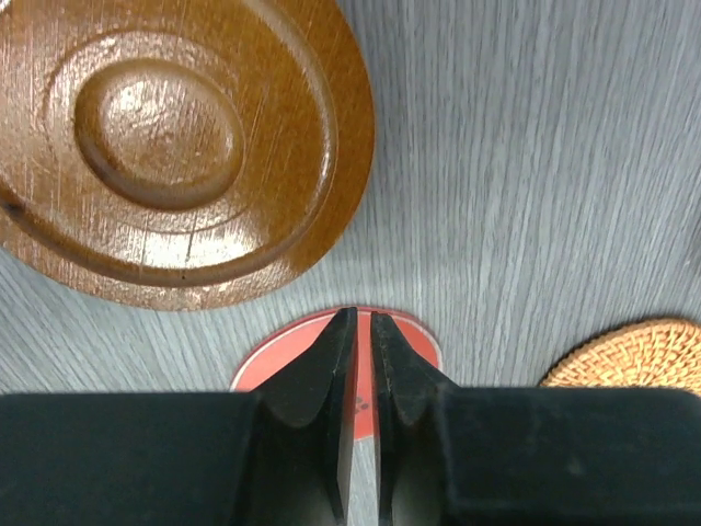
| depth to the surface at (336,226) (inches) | 5.6 |
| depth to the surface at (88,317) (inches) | 6.4 |
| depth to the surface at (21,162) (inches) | 4.8 |
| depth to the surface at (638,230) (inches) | 6.8 |
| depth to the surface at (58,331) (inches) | 6.4 |
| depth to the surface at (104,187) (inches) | 5.1 |
